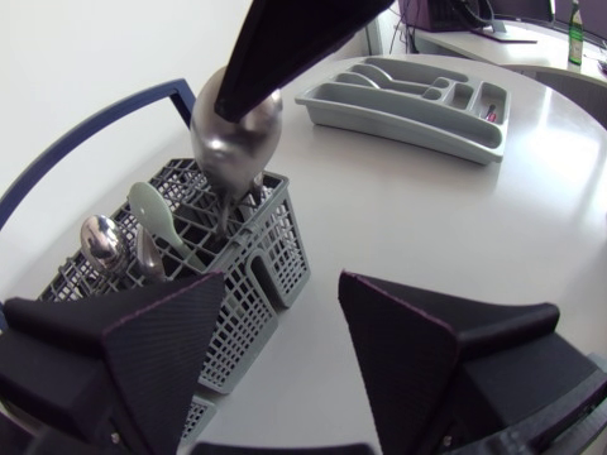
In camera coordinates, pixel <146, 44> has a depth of 469 mm.
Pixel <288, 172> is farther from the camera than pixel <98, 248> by 257 mm.
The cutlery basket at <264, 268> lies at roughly 203 mm from the camera.
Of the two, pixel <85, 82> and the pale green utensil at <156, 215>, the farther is pixel <85, 82>.
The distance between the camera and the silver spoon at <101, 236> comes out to 161 mm.
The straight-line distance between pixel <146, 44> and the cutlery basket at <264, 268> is 599 mm.
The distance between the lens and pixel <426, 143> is 379 mm.
